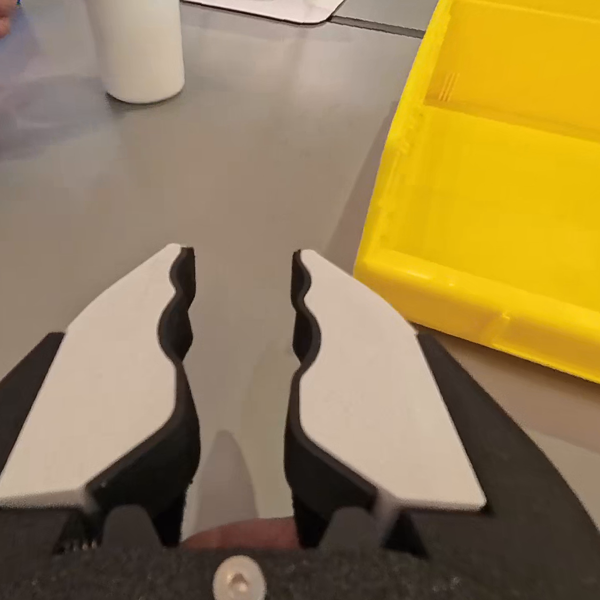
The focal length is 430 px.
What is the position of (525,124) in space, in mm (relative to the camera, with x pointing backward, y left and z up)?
(-393, -187, 151)

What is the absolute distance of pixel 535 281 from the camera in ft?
0.901

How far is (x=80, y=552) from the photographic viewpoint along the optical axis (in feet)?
0.162

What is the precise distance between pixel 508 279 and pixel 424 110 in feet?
0.650

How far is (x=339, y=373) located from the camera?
8.5cm

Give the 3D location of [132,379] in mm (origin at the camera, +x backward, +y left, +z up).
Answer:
(-77, 32, -15)

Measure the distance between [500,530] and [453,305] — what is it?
14.3cm

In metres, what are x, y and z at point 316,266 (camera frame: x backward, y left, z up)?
(-0.117, -0.003, 0.009)

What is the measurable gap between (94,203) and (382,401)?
10.13 inches

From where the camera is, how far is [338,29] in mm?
498

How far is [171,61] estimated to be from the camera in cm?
33.7

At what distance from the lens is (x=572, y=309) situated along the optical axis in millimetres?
192

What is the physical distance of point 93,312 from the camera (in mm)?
92

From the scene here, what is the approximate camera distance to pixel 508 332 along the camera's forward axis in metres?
0.200

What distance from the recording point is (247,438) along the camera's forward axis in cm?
19.0
